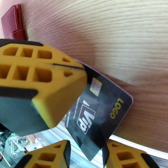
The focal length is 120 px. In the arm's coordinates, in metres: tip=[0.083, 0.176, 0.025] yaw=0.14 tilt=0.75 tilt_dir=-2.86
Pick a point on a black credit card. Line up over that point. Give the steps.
Black credit card: pixel (100, 115)
Spot straight below the gripper: (93, 139)
Offset right in the image: about 0.001 m
Offset up in the image: about 0.028 m
Image right, in the arm's axes = (cos(yaw), sin(yaw)) = (cos(0.14), sin(0.14)) = (0.990, 0.140)
Image up, in the arm's axes = (-sin(yaw), cos(yaw)) = (-0.140, 0.990)
Move = offset right * image right + offset up * image up = 0.001 * (0.990, 0.140) + 0.028 * (-0.140, 0.990) = (-0.003, 0.028) m
Target = tip + move = (0.083, 0.176) + (-0.003, 0.028) = (0.080, 0.204) m
Distance to move = sqrt((-0.003)^2 + 0.028^2) = 0.028 m
Already lined up (within 0.02 m)? 0.028 >= 0.02, so no
